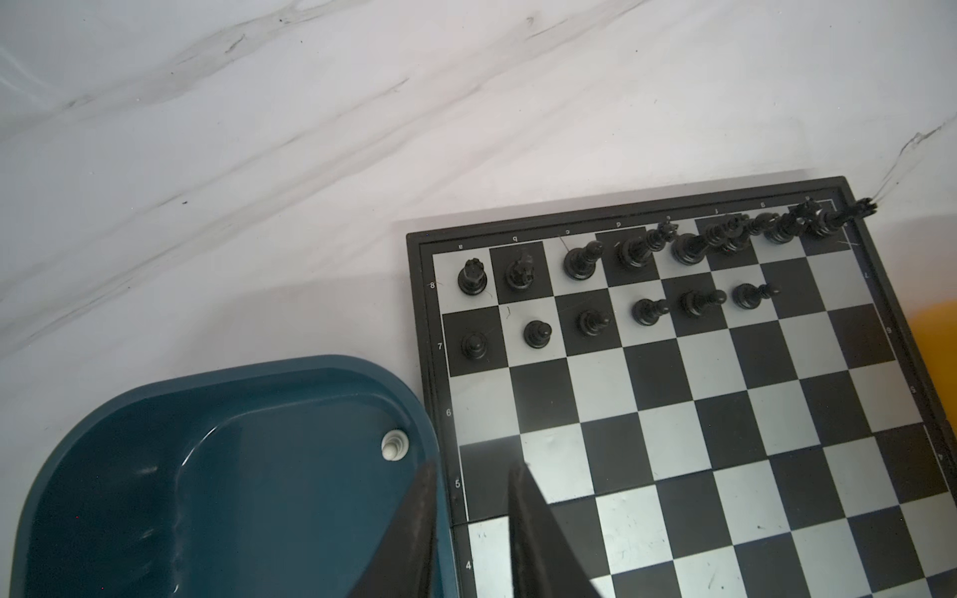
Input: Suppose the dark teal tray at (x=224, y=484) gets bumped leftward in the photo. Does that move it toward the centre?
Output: no
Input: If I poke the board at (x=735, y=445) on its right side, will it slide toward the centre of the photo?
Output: yes
